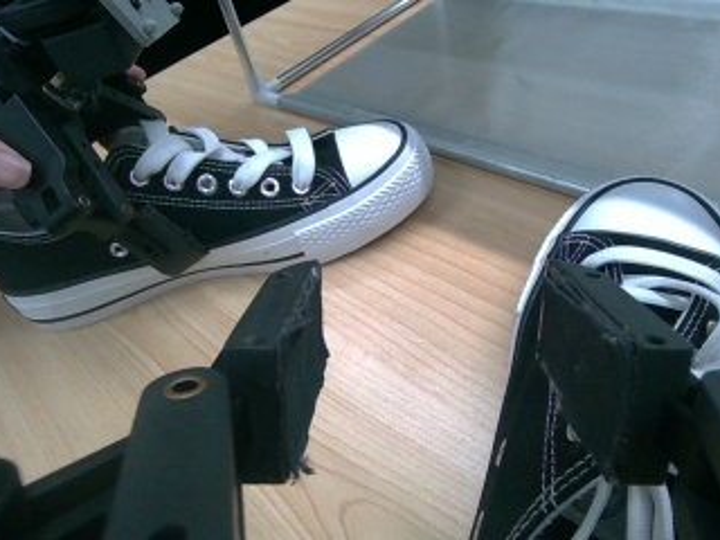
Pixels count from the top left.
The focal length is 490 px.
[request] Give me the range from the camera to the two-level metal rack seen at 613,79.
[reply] It's about 33.4 centimetres away.
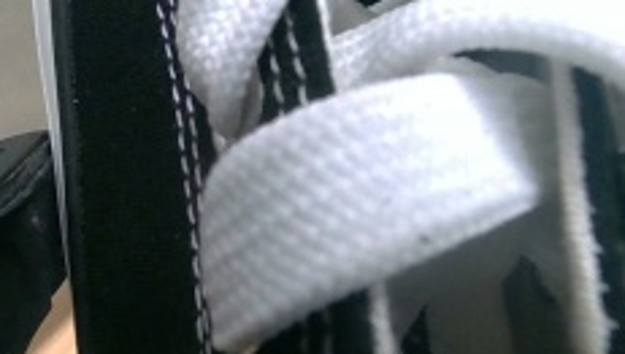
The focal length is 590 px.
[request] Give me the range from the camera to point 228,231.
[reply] It's about 5.9 centimetres away.
